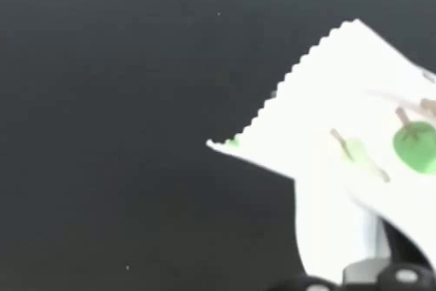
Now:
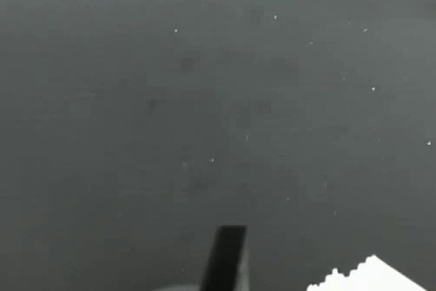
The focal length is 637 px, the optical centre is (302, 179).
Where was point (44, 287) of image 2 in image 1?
[41, 153]
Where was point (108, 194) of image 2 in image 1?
[107, 51]
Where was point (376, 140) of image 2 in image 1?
out of view
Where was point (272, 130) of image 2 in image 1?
out of view
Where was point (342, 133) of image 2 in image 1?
out of view
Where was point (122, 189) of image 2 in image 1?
[122, 46]
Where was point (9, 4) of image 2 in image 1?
out of view
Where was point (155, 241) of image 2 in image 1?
[158, 106]
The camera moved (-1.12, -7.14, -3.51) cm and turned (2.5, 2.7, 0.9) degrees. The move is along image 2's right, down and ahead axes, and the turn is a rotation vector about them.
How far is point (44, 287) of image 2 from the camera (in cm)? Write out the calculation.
Same point in image 1: (41, 153)
Lens distortion: small
Without the rotation = (41, 153) rotated by (-2.5, -2.7, -0.9) degrees = (5, 185)
Shift in y = 185 − 287 = -102 px
Pixels from centre = 185 − 179 = 6 px
Depth = (focal length × move down − pixels from centre × move ahead) ÷ shift = (637 × (-7.14) − 6 × (-3.51)) ÷ (-102) = (-4548.18 − (-21.06)) ÷ (-102) = -4527.12 ÷ (-102) = 44.4 cm
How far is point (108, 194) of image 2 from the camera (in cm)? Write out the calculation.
Same point in image 1: (107, 51)
Lens distortion: small
Without the rotation = (107, 51) rotated by (-2.5, -2.7, -0.9) degrees = (74, 81)
Shift in y = 81 − 194 = -113 px
Pixels from centre = 81 − 179 = -98 px
Depth = (focal length × move down − pixels from centre × move ahead) ÷ shift = (637 × (-7.14) − (-98) × (-3.51)) ÷ (-113) = (-4548.18 − 343.98) ÷ (-113) = -4892.16 ÷ (-113) = 43.3 cm
